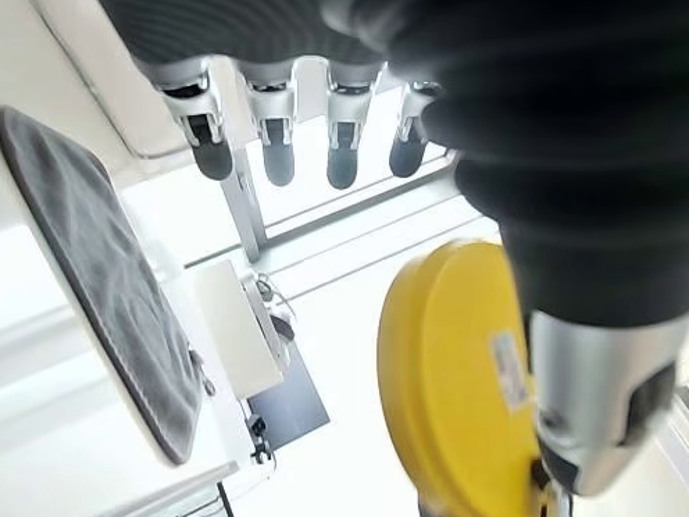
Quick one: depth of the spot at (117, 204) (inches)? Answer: From where the picture was taken, the spot at (117, 204) is about 16.6 inches away.
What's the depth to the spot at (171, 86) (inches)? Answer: From the lens, the spot at (171, 86) is about 4.8 inches away.
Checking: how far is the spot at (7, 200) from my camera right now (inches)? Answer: Along the camera's viewing axis, the spot at (7, 200) is 9.0 inches out.
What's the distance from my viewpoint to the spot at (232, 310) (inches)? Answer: Looking through the camera, the spot at (232, 310) is about 35.5 inches away.
